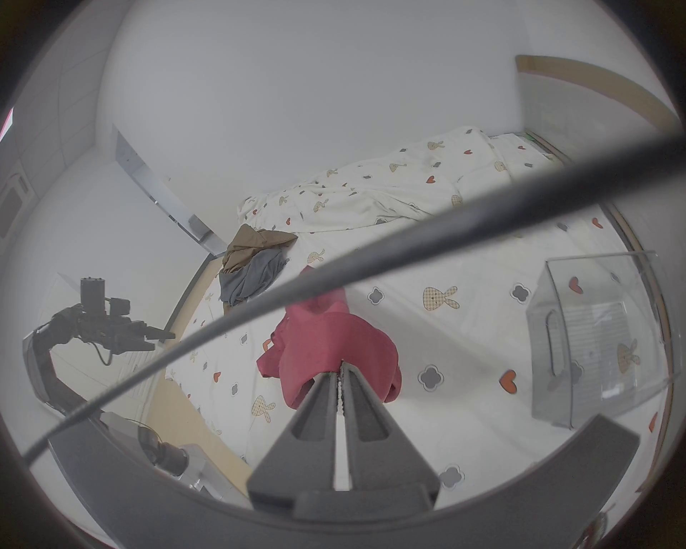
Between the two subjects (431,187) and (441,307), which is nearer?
(441,307)

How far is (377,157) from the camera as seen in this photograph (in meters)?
0.937

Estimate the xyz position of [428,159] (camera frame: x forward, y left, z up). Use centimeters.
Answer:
(68.4, -37.5, 49.9)

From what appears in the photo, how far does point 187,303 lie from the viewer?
231.9cm

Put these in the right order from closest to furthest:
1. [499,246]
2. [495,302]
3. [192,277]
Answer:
1. [495,302]
2. [499,246]
3. [192,277]

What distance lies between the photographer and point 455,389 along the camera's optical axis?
266 millimetres

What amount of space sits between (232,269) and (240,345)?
31.9cm

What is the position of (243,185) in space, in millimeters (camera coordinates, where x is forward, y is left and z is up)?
(1350, 828, 748)

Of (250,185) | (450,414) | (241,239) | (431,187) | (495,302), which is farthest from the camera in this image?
(250,185)

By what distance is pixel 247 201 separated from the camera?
133.1 cm

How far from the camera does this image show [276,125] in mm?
901

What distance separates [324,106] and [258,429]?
1366 millimetres

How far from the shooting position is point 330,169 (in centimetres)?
107.0

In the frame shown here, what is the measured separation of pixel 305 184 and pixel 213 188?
107.7cm

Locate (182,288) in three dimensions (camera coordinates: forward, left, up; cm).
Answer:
(244.1, 263.1, -22.6)

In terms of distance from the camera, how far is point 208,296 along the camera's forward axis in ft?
3.351

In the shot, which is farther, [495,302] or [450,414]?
[495,302]

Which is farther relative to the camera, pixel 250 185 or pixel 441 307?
pixel 250 185

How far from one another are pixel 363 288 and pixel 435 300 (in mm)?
192

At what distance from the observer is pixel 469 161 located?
0.524 m

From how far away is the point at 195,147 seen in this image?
3.584 ft

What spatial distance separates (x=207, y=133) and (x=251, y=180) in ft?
1.725

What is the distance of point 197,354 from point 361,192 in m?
1.025
